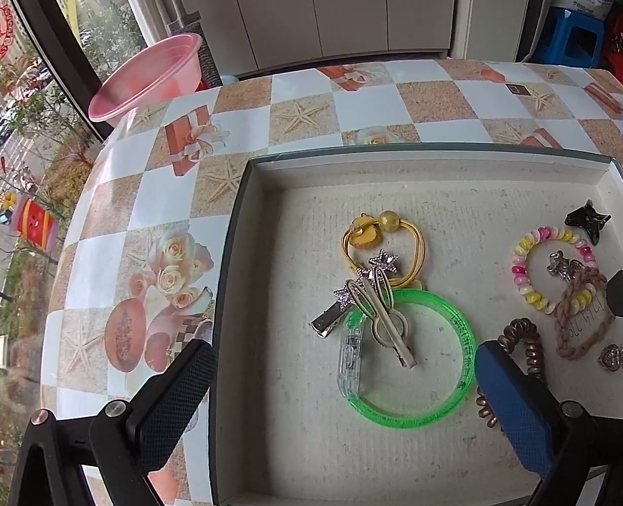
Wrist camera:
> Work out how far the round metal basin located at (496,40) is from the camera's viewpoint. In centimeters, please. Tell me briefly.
I can't see the round metal basin here.
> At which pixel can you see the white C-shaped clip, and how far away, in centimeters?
I don't see a white C-shaped clip.
> Give a pixel on a shallow grey tray, and its distance along the optical axis in centimeters.
(234,311), 17.1 centimeters
> What is the depth value of the pink basin located at (148,76) (centimeters)? Tell me briefly.
Its depth is about 83.3 centimeters.
